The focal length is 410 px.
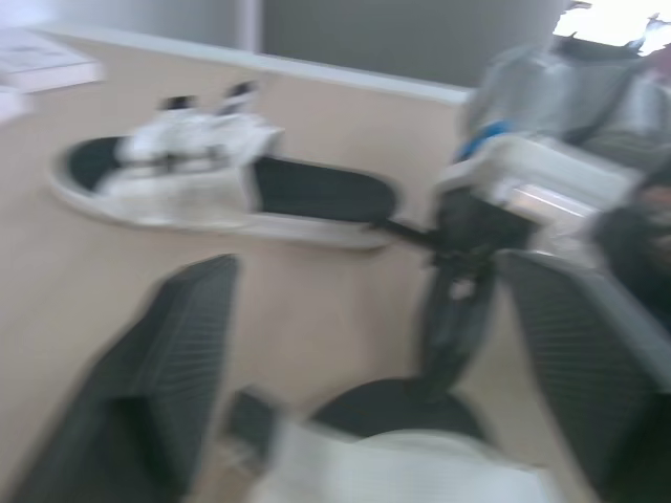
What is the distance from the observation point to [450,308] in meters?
0.22

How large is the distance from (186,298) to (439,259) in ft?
0.60

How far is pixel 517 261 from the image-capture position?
96mm

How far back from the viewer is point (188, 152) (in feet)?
0.98

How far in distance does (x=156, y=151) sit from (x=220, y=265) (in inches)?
9.51

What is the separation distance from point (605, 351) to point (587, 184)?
13.2cm

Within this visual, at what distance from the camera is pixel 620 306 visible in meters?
0.07

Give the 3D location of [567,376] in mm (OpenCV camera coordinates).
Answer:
(42, 23, 74)

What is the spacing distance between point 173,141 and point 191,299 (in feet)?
0.85

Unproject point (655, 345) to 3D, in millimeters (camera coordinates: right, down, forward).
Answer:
(48, 14, 61)

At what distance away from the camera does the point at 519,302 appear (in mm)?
95

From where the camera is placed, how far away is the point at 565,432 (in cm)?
7.5

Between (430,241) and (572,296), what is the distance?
0.535 feet

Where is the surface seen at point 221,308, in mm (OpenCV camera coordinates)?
(-25, 13, 88)

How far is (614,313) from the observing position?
6.6 cm

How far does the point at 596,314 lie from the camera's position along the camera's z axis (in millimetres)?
67

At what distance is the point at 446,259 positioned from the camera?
0.750 feet

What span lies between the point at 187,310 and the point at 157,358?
0.035 ft

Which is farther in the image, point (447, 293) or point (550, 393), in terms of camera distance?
point (447, 293)

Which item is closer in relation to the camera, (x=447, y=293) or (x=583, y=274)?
(x=583, y=274)

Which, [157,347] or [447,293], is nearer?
[157,347]
